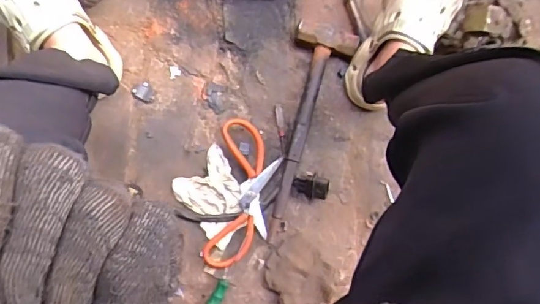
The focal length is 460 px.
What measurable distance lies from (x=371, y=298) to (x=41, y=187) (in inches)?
11.04

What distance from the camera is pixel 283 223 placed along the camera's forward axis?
28.16 inches

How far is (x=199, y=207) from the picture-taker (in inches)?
27.72

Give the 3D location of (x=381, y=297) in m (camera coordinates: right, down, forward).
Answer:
(0.083, 0.108, 0.345)

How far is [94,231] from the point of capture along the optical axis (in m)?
0.144

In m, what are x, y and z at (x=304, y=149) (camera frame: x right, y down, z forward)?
(0.055, -0.004, 0.735)

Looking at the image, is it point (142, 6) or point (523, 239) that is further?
point (142, 6)

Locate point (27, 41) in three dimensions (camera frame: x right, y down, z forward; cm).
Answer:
(-30.5, -13.8, 58.0)

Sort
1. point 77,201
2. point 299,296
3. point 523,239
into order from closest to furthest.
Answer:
point 77,201 → point 523,239 → point 299,296

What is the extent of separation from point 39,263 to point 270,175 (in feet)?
1.907

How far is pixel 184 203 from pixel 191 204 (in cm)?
1.1

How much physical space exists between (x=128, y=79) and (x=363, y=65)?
365mm

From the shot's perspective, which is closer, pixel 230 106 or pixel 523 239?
pixel 523 239

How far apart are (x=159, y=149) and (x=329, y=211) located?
284 mm

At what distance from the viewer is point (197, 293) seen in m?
0.701

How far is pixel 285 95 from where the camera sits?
0.746 metres

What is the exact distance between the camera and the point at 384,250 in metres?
0.358

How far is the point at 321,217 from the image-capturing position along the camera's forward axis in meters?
0.733

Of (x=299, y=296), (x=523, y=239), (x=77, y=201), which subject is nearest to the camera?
(x=77, y=201)

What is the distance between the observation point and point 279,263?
28.00 inches

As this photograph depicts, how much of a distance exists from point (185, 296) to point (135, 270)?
57.9 cm

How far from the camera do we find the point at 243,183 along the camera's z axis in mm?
710

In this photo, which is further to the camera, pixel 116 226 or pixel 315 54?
pixel 315 54
